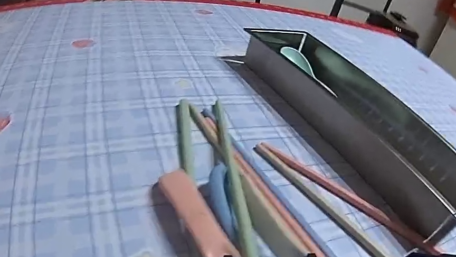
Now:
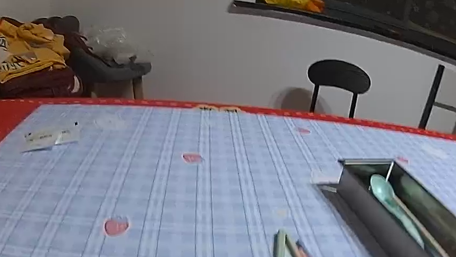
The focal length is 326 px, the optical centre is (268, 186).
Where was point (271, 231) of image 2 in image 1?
[171, 103]
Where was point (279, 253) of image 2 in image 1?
[184, 124]
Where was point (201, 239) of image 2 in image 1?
[92, 119]
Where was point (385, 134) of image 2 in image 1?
[294, 17]
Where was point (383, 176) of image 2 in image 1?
[295, 48]
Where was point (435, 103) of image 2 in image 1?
[345, 2]
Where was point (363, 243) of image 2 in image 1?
[278, 112]
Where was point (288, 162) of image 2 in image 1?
[188, 39]
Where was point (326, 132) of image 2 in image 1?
[230, 13]
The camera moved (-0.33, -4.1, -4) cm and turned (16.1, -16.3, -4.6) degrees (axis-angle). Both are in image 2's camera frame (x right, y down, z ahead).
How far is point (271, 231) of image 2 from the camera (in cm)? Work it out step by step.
Match in image 1: (171, 103)
Lens distortion: too large to triangulate
Estimated depth ≈ 32.3 cm
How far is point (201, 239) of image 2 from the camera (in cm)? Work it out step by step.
Match in image 1: (92, 119)
Lens distortion: too large to triangulate
Estimated depth ≈ 29.5 cm
